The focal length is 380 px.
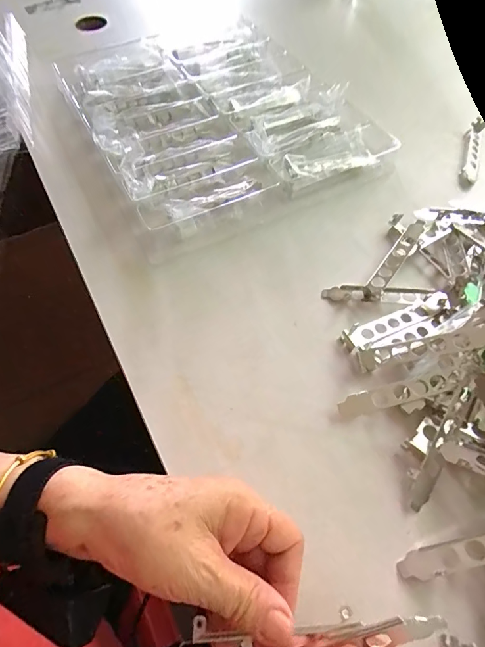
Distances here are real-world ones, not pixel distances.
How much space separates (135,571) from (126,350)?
204mm

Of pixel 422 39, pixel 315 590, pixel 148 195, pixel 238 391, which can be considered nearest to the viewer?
pixel 315 590

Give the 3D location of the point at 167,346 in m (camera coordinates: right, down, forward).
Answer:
(-0.071, 0.022, 0.368)

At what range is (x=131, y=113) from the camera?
516 mm

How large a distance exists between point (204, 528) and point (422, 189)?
0.452 m

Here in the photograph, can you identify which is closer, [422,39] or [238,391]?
[238,391]

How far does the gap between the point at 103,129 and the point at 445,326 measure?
455 mm

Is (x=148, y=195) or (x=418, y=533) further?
(x=148, y=195)

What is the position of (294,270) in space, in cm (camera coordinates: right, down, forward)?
(5.7, -5.7, 41.7)

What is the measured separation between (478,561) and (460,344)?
15.9 cm

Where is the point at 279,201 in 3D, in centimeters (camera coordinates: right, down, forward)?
(4.4, -14.6, 46.0)

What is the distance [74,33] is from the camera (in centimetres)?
70.3

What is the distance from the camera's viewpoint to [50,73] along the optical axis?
59.2cm

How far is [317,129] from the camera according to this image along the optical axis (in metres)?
0.491

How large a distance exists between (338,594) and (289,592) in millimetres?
54

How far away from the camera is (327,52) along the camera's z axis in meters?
0.820

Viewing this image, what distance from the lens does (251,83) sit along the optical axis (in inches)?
21.46

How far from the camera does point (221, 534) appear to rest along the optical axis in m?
0.218

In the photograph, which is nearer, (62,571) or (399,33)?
(62,571)

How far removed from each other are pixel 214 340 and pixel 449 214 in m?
0.298

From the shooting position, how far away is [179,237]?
0.430 m

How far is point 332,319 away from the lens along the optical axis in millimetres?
380

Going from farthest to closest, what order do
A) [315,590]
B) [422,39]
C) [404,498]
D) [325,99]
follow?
1. [422,39]
2. [325,99]
3. [404,498]
4. [315,590]
